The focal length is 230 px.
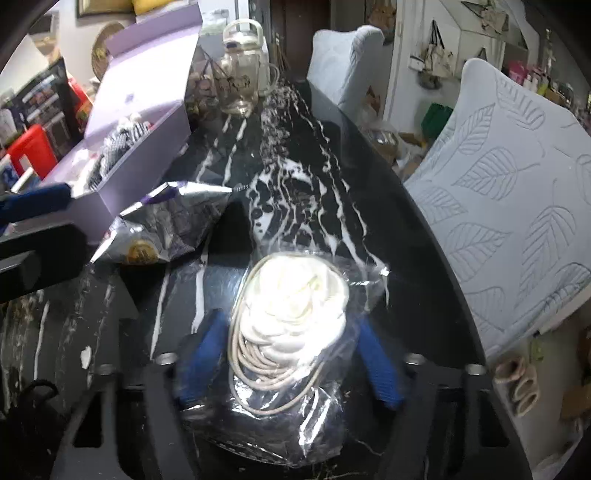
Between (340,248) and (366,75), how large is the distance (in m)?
0.47

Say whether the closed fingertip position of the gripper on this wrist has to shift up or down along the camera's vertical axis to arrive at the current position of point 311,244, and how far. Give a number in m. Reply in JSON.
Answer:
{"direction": "up", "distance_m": 0.042}

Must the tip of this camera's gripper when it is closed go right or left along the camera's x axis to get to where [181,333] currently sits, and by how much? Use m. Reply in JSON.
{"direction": "left", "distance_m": 0.067}

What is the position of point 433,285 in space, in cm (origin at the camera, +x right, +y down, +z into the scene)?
(10.1, 2.4, 13.8)

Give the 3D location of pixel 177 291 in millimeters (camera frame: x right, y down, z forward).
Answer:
(-76, 26, 137)

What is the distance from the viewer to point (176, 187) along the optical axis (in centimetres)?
12.9

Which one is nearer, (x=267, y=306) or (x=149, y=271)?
(x=267, y=306)

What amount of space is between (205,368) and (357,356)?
79mm

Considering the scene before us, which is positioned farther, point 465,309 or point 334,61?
point 334,61

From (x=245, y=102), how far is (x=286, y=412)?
1.399 ft

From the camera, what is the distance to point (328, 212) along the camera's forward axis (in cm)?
18.0

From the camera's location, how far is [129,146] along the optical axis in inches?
8.24

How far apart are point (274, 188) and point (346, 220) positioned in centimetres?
7.2

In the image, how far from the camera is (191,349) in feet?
0.25

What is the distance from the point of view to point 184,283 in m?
0.14

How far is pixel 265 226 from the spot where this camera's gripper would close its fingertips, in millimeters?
73

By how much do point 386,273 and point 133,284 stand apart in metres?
0.18

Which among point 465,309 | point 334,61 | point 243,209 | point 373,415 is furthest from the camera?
point 334,61

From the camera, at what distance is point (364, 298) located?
5.25 inches

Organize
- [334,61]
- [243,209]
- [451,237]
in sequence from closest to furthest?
[243,209] → [451,237] → [334,61]

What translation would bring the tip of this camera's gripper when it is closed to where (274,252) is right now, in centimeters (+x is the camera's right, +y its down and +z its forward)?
(-1.2, -3.6, 2.6)

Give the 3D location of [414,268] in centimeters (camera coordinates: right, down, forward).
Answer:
(8.9, 1.2, 14.7)

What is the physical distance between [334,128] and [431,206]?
24.0 cm

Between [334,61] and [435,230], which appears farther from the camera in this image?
[334,61]

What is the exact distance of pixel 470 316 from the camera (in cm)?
12.2

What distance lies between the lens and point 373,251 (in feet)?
0.51

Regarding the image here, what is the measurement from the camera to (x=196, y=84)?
308 millimetres
